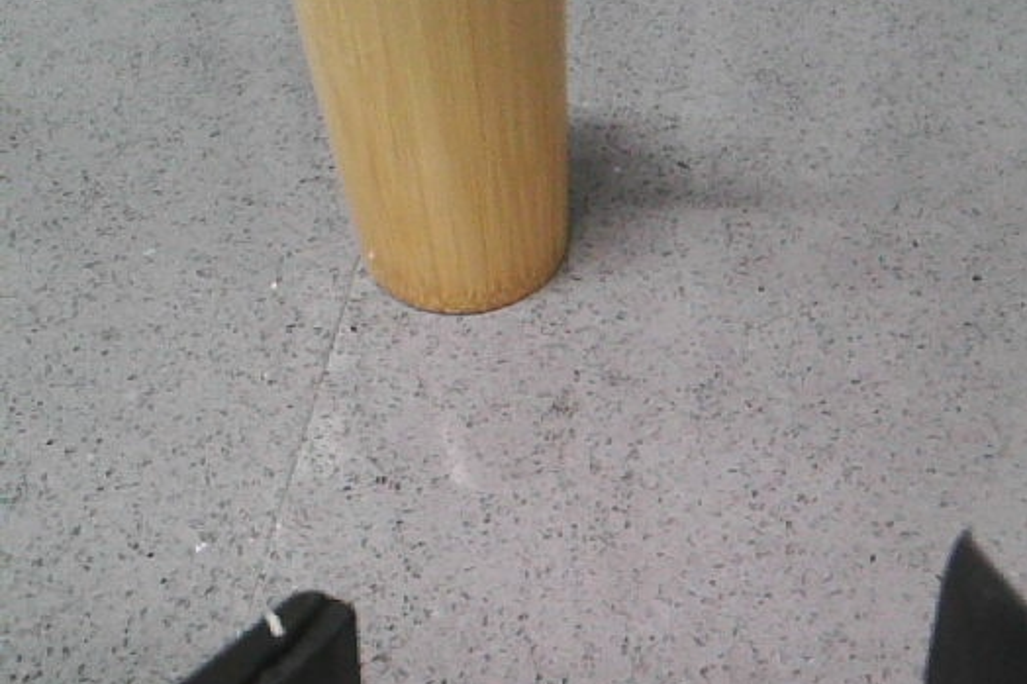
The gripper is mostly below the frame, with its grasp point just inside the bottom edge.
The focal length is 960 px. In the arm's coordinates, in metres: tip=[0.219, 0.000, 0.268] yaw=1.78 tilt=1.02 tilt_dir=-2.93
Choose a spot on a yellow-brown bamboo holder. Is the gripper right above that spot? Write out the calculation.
Yellow-brown bamboo holder: at (434, 40)
Spot straight below the gripper: below the picture
Offset right in the picture ≈ -0.053 m
Offset up in the picture ≈ 0.189 m
Picture right, in the arm's axes = (cos(yaw), sin(yaw)) = (cos(1.78), sin(1.78)) = (-0.208, 0.978)
Picture up, in the arm's axes = (-sin(yaw), cos(yaw)) = (-0.978, -0.208)
Move = offset right × picture right + offset up × picture up = -0.053 × (-0.208, 0.978) + 0.189 × (-0.978, -0.208) = (-0.174, -0.091) m
Goal = tip + move = (0.219, 0.000) + (-0.174, -0.091) = (0.045, -0.091) m
Distance to move = √((-0.174)² + (-0.091)²) = 0.196 m
Lined up (within 0.02 m)? 0.196 ≥ 0.02, so no
